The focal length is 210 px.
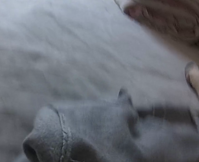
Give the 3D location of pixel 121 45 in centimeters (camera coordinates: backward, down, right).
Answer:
(-61.7, -10.9, 7.0)

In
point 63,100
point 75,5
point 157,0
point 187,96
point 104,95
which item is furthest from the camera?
point 157,0

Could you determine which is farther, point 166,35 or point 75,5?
point 166,35

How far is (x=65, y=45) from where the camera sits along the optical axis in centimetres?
46.4

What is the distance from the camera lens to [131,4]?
3.412ft

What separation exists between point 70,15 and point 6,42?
347 millimetres

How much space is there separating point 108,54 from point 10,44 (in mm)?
242

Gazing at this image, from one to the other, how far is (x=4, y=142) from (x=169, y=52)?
28.65 inches

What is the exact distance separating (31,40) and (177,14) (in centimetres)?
90.2

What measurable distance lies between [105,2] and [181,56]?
0.574m

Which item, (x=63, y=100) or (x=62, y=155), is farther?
(x=63, y=100)

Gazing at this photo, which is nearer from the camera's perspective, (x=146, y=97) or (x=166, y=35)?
(x=146, y=97)

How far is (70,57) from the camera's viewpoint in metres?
0.428

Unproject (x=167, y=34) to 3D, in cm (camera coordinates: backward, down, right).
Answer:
(-108.1, -26.6, 38.3)

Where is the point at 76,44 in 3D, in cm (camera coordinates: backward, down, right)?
(-49.6, -9.0, -5.3)

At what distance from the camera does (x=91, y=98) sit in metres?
0.336

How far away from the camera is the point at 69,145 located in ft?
0.446

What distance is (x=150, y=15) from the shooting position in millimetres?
1032

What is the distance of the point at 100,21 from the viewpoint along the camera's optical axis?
2.485 ft

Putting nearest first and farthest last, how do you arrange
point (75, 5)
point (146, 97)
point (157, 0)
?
point (146, 97) → point (75, 5) → point (157, 0)

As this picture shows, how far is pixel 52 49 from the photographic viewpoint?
1.401ft

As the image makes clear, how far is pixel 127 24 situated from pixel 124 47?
0.321m

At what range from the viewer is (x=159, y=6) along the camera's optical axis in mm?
1012
